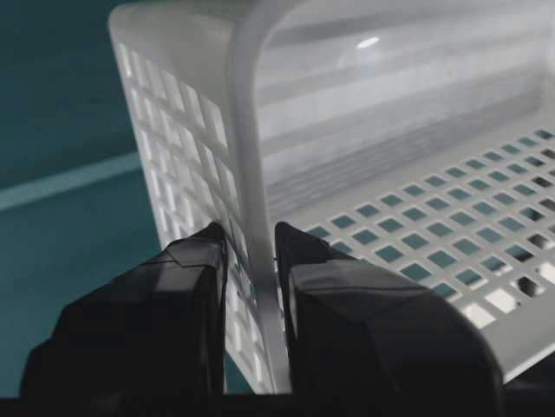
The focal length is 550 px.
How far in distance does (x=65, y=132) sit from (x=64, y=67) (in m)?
0.044

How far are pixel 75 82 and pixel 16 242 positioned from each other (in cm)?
12.0

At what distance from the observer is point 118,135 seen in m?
0.404

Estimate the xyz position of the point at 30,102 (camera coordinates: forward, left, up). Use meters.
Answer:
(0.363, 0.156, 0.067)

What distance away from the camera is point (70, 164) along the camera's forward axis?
390 millimetres

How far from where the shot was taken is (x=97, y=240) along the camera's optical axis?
42.1 cm

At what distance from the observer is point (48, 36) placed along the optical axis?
35.5cm

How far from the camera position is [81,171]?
0.396m

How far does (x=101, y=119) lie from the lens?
0.392 metres

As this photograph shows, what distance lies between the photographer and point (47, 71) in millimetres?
362

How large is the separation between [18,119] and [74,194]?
65mm

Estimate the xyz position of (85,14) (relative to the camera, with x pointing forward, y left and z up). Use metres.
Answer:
(0.363, 0.120, 0.126)

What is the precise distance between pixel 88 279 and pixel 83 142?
109 millimetres

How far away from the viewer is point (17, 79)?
354mm

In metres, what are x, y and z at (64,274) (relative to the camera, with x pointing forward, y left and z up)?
(0.414, 0.153, -0.052)

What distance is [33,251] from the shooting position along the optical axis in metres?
0.396
